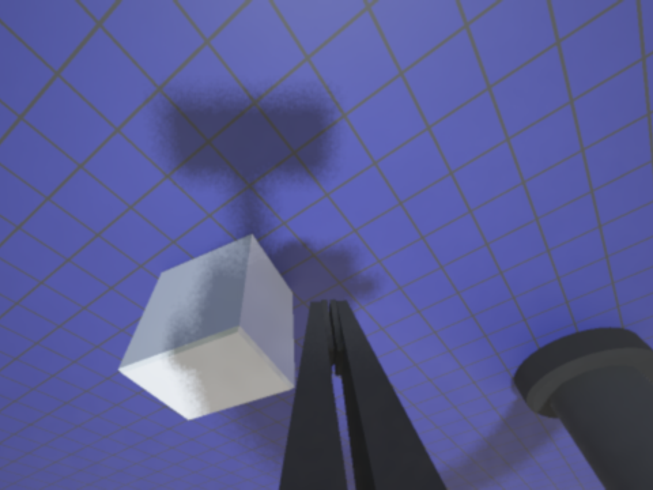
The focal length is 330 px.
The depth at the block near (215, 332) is 123 mm.
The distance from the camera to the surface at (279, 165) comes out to 150 mm.
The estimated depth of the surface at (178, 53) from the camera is 119 mm.
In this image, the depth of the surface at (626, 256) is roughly 207 mm.
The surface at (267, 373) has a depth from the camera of 137 mm.
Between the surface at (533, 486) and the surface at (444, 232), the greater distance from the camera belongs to the surface at (533, 486).
